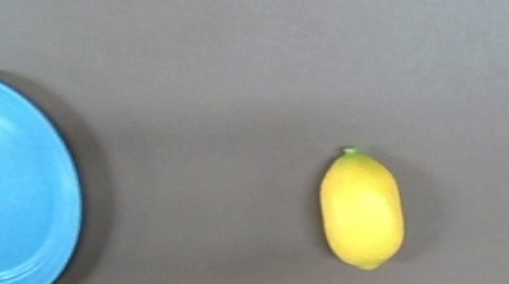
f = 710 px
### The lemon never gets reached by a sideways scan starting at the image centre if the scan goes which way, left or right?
left

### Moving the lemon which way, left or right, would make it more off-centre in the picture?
right

